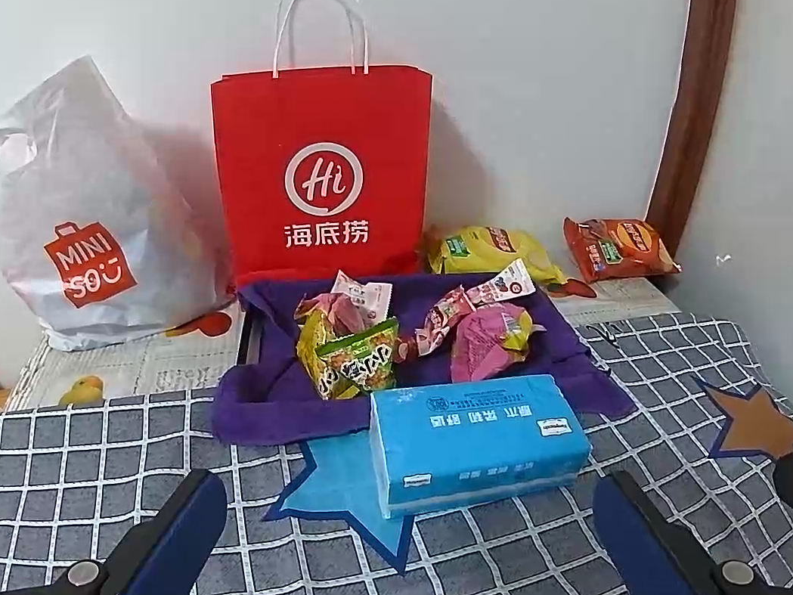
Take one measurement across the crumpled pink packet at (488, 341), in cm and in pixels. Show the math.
Actual size: about 8.8 cm
Endpoints: (450, 360), (531, 320)
Size in pixels = sqrt((531 - 450)^2 + (360 - 320)^2) = 90 px
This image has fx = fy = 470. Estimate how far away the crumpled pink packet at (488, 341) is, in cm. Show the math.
Depth = focal length * actual size / size in pixels = 470 * 8.8 / 90 = 46.0 cm
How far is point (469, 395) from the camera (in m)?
0.356
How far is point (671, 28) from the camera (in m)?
0.520
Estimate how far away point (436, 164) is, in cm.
60.7
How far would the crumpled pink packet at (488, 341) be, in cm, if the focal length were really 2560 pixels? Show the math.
Depth = focal length * actual size / size in pixels = 2560 * 8.8 / 90 = 250.3 cm
